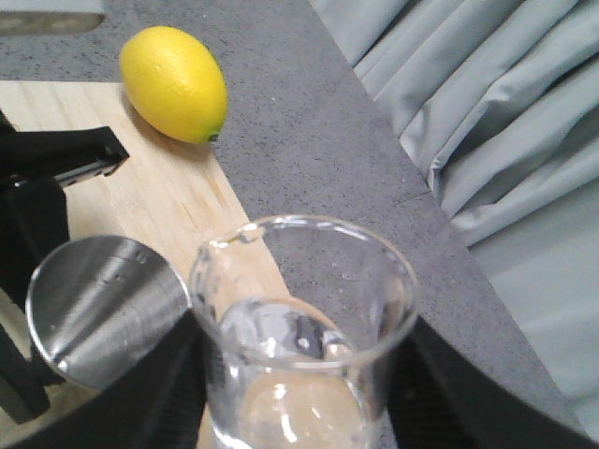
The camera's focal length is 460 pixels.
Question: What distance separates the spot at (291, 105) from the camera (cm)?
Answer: The spot at (291, 105) sits about 50.3cm away.

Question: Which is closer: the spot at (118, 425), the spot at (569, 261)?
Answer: The spot at (118, 425) is nearer the lens.

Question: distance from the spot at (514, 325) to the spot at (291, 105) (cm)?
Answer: I get 37.4cm.

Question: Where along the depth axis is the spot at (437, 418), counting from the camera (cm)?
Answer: The spot at (437, 418) sits about 8.0cm away.

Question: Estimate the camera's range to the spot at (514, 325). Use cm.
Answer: The camera is 56.1cm from the spot at (514, 325).

